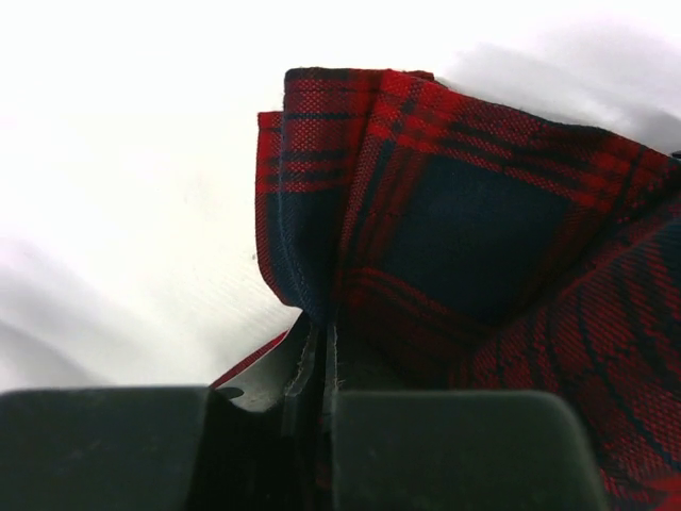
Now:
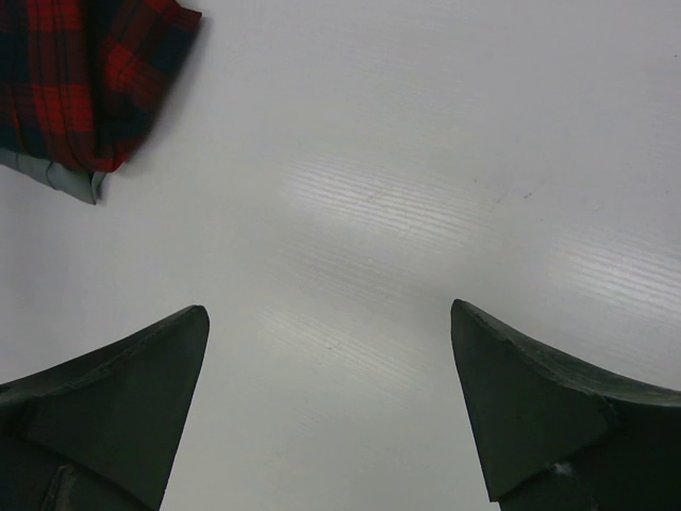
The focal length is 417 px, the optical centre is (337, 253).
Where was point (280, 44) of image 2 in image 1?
out of view
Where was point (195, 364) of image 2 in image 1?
on the gripper
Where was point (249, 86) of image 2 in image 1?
out of view
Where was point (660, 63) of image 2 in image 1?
out of view
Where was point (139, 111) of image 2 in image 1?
out of view
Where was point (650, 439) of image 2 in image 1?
on the gripper
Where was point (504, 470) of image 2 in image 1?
on the gripper
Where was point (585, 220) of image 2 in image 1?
out of view
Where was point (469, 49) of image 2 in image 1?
out of view
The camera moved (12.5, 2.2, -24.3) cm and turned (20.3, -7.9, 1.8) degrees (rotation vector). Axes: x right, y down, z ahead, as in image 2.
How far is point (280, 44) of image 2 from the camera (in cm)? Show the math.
In image 1: out of view, so can't triangulate
Depth by eye ≈ 37.1 cm
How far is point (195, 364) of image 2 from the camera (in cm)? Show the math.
In image 1: it moves with the camera, so can't triangulate
Depth by eye ≈ 13.6 cm
